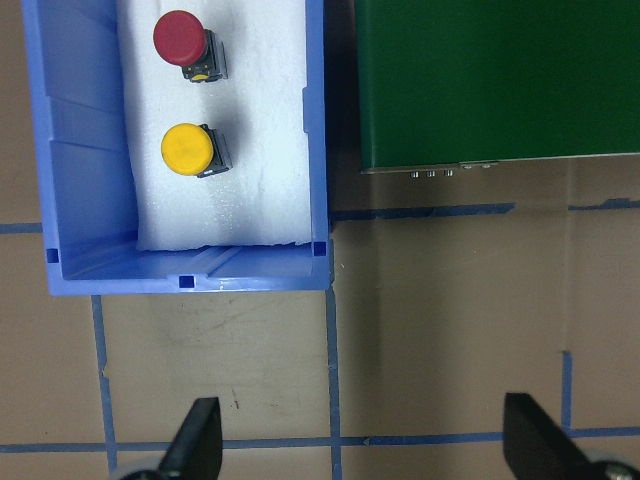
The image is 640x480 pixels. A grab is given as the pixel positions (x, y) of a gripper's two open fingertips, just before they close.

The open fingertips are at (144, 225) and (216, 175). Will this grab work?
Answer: No

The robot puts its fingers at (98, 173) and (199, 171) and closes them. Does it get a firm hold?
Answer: No

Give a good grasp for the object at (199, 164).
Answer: [[190, 188], [206, 114]]

